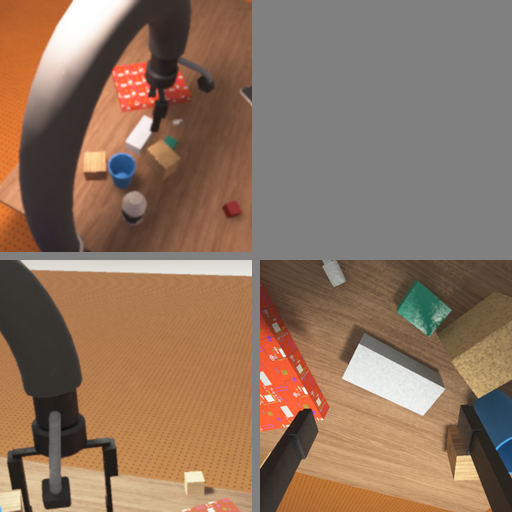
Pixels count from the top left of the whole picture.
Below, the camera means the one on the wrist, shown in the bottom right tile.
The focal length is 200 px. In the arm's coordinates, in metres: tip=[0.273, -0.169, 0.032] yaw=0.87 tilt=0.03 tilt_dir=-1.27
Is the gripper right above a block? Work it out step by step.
Block: at (393, 376)
Going straight down, the gripper lands at: (391, 366)
Error right in the image ≈ 0.001 m
Error up in the image ≈ -0.012 m
Image right, in the arm's axes = (cos(yaw), sin(yaw)) = (cos(0.87), sin(0.87)) = (0.645, 0.764)
Image up, in the arm's axes = (-sin(yaw), cos(yaw)) = (-0.764, 0.645)
Move = error right · image right + error up · image up = 0.001 · (0.645, 0.764) + (-0.012) · (-0.764, 0.645) = (0.010, -0.007) m
Target = tip + move = (0.273, -0.169) + (0.010, -0.007) = (0.283, -0.176) m
Length of the move = √(0.010² + (-0.007)²) = 0.012 m
Lined up (within 0.02 m)? 0.012 < 0.02, so yes
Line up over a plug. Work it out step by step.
Plug: at (333, 272)
Going straight down, the gripper lands at: (391, 366)
Error right in the image ≈ -0.053 m
Error up in the image ≈ 0.090 m
Image right, in the arm's axes = (cos(yaw), sin(yaw)) = (cos(0.87), sin(0.87)) = (0.645, 0.764)
Image up, in the arm's axes = (-sin(yaw), cos(yaw)) = (-0.764, 0.645)
Move = error right · image right + error up · image up = -0.053 · (0.645, 0.764) + 0.090 · (-0.764, 0.645) = (-0.103, 0.018) m
Target = tip + move = (0.273, -0.169) + (-0.103, 0.018) = (0.170, -0.151) m
Length of the move = √((-0.103)² + 0.018²) = 0.105 m
Already lined up (within 0.02 m)? 0.105 ≥ 0.02, so no
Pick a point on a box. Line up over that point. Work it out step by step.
Box: at (496, 342)
Going straight down, the gripper lands at: (391, 366)
Error right in the image ≈ 0.089 m
Error up in the image ≈ 0.041 m
Image right, in the arm's axes = (cos(yaw), sin(yaw)) = (cos(0.87), sin(0.87)) = (0.645, 0.764)
Image up, in the arm's axes = (-sin(yaw), cos(yaw)) = (-0.764, 0.645)
Move = error right · image right + error up · image up = 0.089 · (0.645, 0.764) + 0.041 · (-0.764, 0.645) = (0.026, 0.094) m
Target = tip + move = (0.273, -0.169) + (0.026, 0.094) = (0.299, -0.075) m
Length of the move = √(0.026² + 0.094²) = 0.098 m
Already lined up (within 0.02 m)? 0.098 ≥ 0.02, so no
